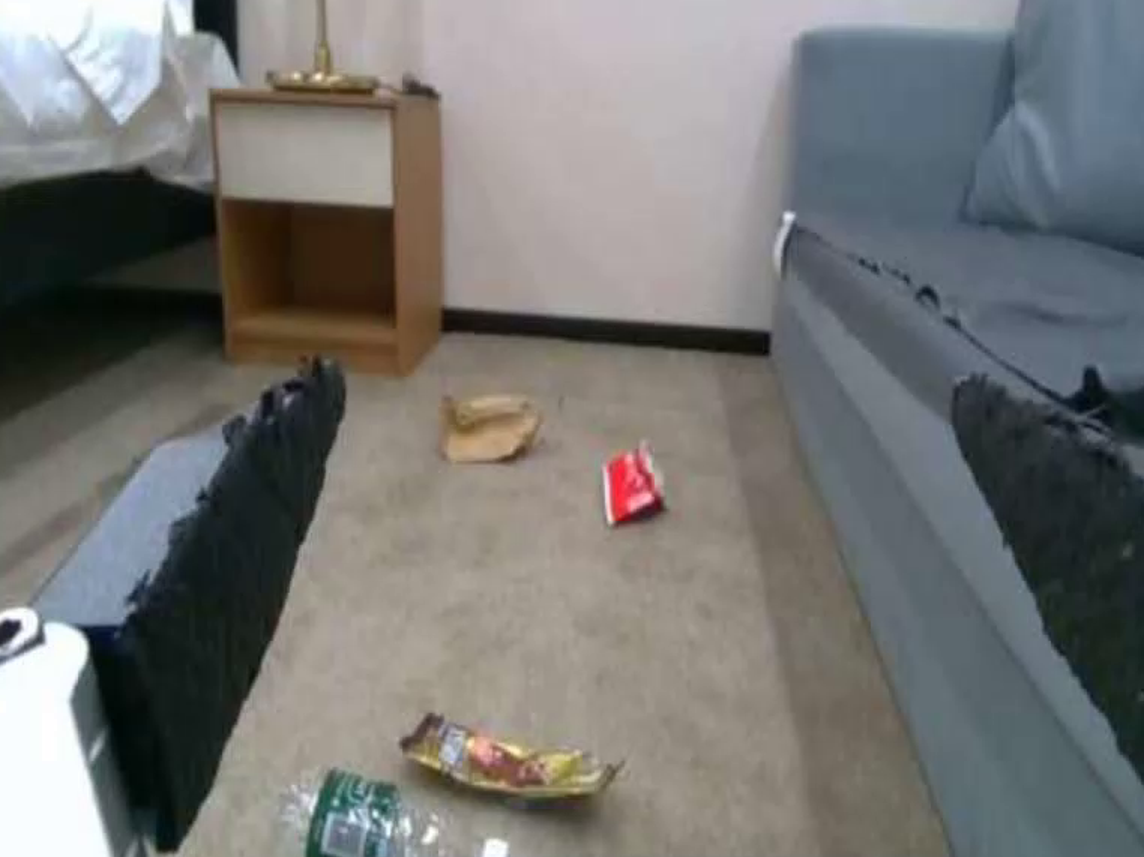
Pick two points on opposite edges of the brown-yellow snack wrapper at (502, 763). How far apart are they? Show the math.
Physical size ≈ 19.2 cm
Opposite edges: (404, 738), (605, 789)
Size in pixels = √((605 - 404)² + (789 - 738)²) = 207 px
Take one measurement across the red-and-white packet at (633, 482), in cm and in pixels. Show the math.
Physical size ≈ 9.4 cm
Opposite edges: (604, 491), (660, 475)
Size in pixels = √((660 - 604)² + (491 - 475)²) = 58 px
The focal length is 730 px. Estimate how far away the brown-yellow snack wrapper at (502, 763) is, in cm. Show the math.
Distance = focal length · physical size / size in pixels = 730 · 19.2 / 207 = 67.7 cm
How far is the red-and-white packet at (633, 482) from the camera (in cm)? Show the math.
Distance = focal length · physical size / size in pixels = 730 · 9.4 / 58 = 118.3 cm
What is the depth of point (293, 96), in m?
1.450
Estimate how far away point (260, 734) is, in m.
0.703
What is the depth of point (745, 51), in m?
1.677
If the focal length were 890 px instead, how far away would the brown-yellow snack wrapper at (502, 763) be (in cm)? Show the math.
Distance = focal length · physical size / size in pixels = 890 · 19.2 / 207 = 82.6 cm
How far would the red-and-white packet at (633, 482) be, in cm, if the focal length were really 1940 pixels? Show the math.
Distance = focal length · physical size / size in pixels = 1940 · 9.4 / 58 = 314.4 cm
